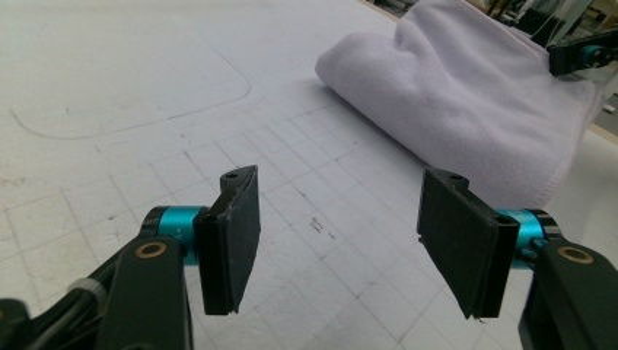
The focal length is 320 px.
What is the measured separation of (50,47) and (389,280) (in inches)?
10.61

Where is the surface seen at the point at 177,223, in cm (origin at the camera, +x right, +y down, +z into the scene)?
(-3.1, 1.2, 7.5)

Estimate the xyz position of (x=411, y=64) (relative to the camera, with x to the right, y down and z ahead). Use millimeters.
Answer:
(78, -84, 240)

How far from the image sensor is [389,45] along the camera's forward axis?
253 mm

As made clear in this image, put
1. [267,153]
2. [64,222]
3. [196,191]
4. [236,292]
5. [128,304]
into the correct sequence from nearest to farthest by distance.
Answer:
[128,304], [236,292], [64,222], [196,191], [267,153]

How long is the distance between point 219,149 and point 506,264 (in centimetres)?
15.8

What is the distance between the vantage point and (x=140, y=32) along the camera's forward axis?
0.265 meters

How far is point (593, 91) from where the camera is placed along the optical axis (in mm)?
245

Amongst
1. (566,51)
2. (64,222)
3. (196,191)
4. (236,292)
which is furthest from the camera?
(566,51)

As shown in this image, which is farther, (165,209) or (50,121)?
(50,121)

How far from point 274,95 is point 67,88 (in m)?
0.134

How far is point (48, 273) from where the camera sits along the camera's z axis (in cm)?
11.8

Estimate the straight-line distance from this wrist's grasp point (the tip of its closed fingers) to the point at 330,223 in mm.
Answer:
60

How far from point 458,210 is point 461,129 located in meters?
0.145

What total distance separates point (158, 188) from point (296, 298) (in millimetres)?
87

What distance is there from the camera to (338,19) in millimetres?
425

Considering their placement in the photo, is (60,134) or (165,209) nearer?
(165,209)

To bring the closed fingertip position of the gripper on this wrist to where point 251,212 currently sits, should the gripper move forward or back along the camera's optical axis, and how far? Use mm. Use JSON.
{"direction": "back", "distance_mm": 26}

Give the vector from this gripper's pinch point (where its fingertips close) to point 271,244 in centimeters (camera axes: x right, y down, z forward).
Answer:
(-2.8, 2.6, 3.9)

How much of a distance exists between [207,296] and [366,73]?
0.208m

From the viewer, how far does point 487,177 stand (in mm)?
199

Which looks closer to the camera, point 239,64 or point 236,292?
point 236,292

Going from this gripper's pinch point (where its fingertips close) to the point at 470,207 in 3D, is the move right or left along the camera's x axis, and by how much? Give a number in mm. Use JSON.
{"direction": "right", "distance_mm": 30}

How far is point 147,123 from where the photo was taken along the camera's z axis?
18.9 centimetres

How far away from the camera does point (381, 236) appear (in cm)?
17.3

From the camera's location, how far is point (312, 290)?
14.1 cm

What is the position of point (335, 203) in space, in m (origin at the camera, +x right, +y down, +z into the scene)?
(0.015, 0.016, 0.182)
